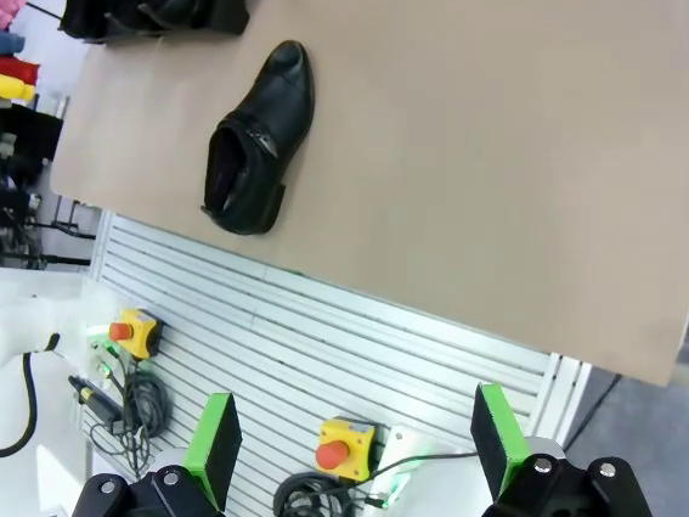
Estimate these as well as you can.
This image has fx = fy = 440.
### Now find how far the spot at pixel (252, 427) is from the spot at pixel (597, 347). Measure in centimetres.
58 centimetres

### Now find how far the spot at pixel (644, 196) is from the spot at pixel (338, 48). Measure in centimetres.
43 centimetres

### Now find how far the spot at pixel (645, 211) is from the spot at pixel (34, 253). Measure in centimetres.
327 centimetres

